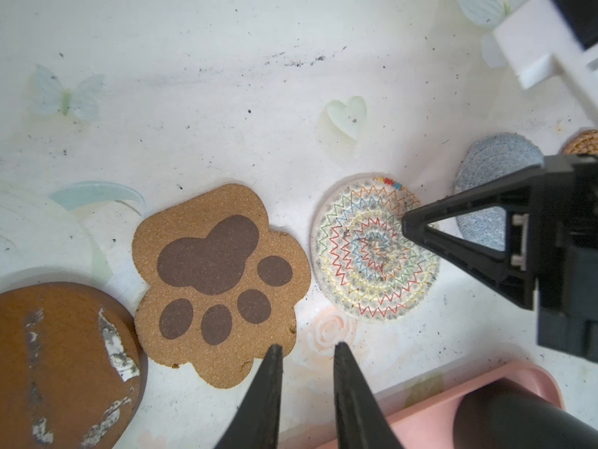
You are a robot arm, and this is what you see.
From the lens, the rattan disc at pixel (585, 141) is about 223mm away.
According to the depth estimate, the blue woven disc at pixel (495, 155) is 208mm from the camera.
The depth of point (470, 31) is 216mm.
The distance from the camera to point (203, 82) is 184mm.
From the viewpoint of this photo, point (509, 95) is 219mm away.
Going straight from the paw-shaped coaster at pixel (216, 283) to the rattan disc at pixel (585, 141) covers 346mm.
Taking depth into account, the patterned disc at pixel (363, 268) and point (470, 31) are 222mm apart.
